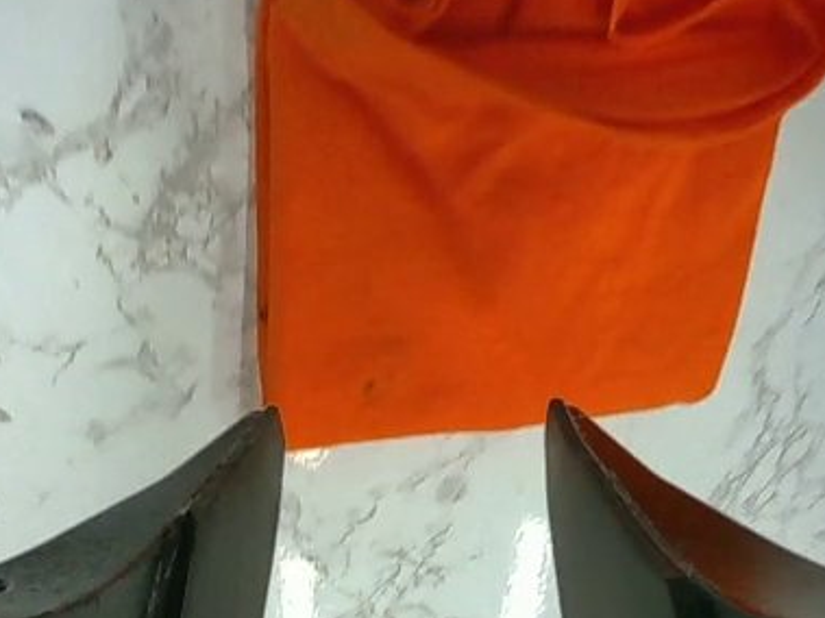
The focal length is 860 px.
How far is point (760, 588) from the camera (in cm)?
7.3
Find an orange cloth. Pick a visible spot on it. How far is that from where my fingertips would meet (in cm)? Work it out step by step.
Where the fingertips would meet: pixel (409, 428), depth ~ 14.9 cm
Orange cloth: pixel (549, 18), depth ~ 24.6 cm
Ahead = object depth - fingertip depth = 24.6 - 14.9 = 9.7 cm
Right of the fingertips ~ 3.9 cm
Down from the fingertips ~ -10.6 cm
Total distance = sqrt(ahead**2 + right**2 + down**2) = sqrt(9.7**2 + 3.9**2 + (-10.6)**2) = 14.9 cm
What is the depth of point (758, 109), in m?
0.26
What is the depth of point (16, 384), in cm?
25.7
